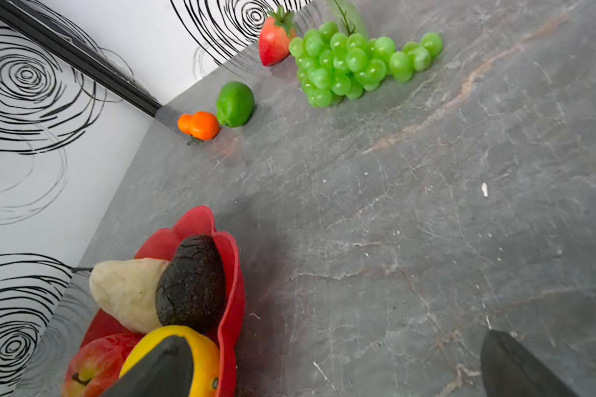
**Question:** Given the gripper's current pointing direction, how far ahead of the fingertips is the apple? A rough figure will do.
**Answer:** The forward offset of the apple from the gripper's fingertips along the gripper's axis is 4 in.

**Question:** gripper to the avocado near 190,291: go left or go right?
**Answer:** With the gripper as reference, the avocado near 190,291 sits to the left.

**Question:** how far should the hand go to the side and up or down to be in front of the red strawberry
A rough figure will do.
**Answer:** Relative to where the gripper currently aims, the red strawberry lies 3 in left and 1 in up.

**Question:** What is the two-direction offset between the gripper axis and the apple? A rough figure will do.
**Answer:** In the plane at right angles to the fingers, the tool must move to align with the apple by 8 in left and 7 in down.

**Question:** From the wrist camera, does the lemon show up left or right of the gripper?
**Answer:** For alignment with the lemon, the direction of travel is left.

**Question:** What about the fruit bowl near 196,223, within 5 in of the jaw tips?
**Answer:** no

**Question:** Can you tell how far the avocado near 190,291 is from the camera? A rough figure will do.
**Answer:** Relative to the camera, the avocado near 190,291 sits at a depth of 11 in.

